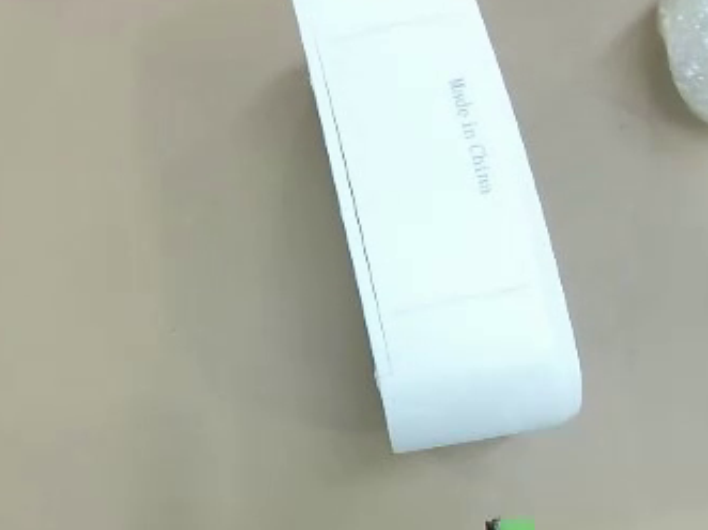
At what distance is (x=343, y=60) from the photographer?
19.0 centimetres

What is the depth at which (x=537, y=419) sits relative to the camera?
0.18m

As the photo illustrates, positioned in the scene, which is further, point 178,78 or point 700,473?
point 178,78

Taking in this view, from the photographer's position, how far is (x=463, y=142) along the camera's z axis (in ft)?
0.60

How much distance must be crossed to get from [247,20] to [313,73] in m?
0.09

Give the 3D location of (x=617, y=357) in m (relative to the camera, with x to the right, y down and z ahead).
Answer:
(0.086, 0.028, 0.242)

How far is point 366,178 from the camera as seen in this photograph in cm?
18.3

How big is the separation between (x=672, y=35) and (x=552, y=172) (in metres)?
0.06

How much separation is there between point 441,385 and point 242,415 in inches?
3.54

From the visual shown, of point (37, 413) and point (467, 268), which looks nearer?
point (467, 268)

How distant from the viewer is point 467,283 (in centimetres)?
17.7

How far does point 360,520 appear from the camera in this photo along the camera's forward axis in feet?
0.77

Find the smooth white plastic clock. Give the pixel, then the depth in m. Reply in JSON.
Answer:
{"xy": [441, 223], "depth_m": 0.180}

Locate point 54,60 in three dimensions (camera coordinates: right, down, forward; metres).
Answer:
(-0.110, -0.079, 0.270)

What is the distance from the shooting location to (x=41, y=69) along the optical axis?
0.27m

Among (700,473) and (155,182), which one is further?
(155,182)

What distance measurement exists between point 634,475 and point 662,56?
5.75 inches

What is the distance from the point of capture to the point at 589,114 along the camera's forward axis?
10.19 inches
